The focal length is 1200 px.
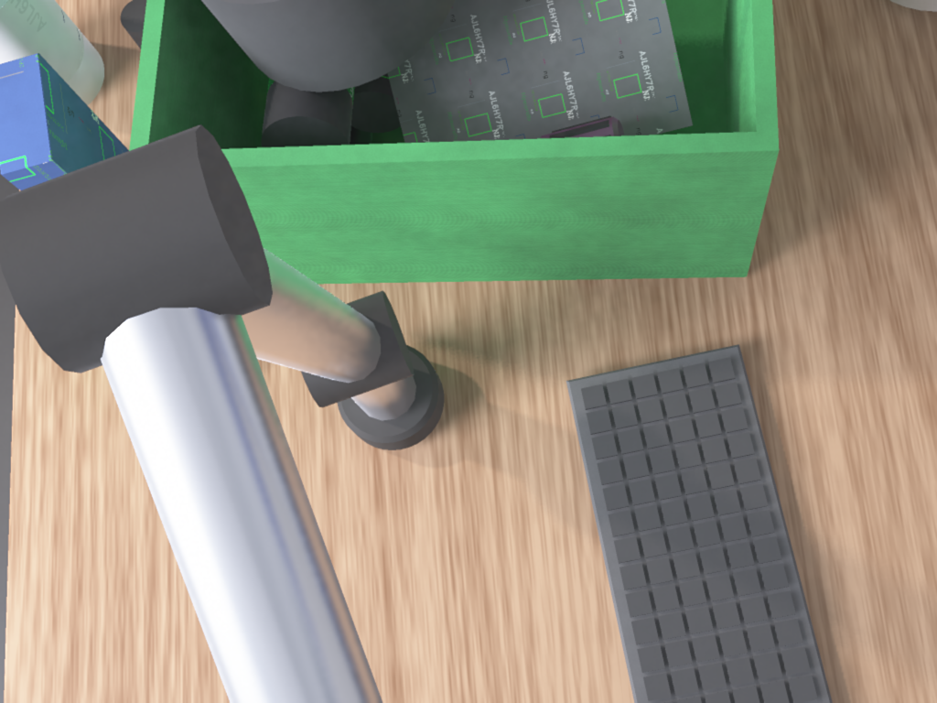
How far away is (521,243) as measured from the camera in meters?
0.857

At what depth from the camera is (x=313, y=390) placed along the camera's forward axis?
0.760 m

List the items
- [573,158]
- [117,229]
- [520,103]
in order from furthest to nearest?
[520,103] > [573,158] > [117,229]

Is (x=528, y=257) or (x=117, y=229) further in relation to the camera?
(x=528, y=257)

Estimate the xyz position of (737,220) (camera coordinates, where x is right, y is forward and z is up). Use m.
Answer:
(0.180, 0.802, 0.088)

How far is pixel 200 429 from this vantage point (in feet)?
1.167

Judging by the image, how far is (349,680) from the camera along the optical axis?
0.372 meters

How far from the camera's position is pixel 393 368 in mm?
761

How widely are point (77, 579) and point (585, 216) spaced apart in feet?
1.552

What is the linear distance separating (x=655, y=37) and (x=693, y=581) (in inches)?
14.96

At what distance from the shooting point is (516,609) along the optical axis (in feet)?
2.834

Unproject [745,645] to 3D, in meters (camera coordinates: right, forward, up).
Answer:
(0.189, 0.820, -0.201)

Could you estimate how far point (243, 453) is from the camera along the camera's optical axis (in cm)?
36.0

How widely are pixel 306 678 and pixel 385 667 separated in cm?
51.8

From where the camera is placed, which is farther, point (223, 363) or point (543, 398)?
point (543, 398)

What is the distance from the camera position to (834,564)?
0.843 m

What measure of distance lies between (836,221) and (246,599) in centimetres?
67.4

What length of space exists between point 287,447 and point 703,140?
1.357 ft

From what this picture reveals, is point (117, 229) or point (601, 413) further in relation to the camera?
point (601, 413)

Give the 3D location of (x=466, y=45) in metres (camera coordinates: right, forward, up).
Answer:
(-0.002, 0.855, 0.218)

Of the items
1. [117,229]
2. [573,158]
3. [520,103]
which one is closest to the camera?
[117,229]

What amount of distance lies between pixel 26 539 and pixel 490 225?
1.437ft

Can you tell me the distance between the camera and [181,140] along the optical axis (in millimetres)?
354
